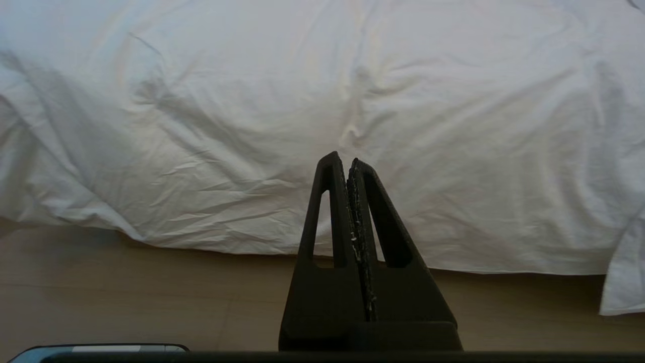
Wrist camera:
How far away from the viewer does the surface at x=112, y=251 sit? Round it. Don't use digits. Ninety centimetres.
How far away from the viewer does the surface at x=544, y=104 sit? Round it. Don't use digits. Forty-three centimetres.
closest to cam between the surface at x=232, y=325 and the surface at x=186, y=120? The surface at x=186, y=120.
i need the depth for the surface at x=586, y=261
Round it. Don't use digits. Fifty-one centimetres.
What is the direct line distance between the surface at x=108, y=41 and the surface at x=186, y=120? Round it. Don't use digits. Eighteen centimetres.
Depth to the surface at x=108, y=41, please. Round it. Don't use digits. Fifty-one centimetres.
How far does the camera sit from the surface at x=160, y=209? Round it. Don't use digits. Fifty-five centimetres.
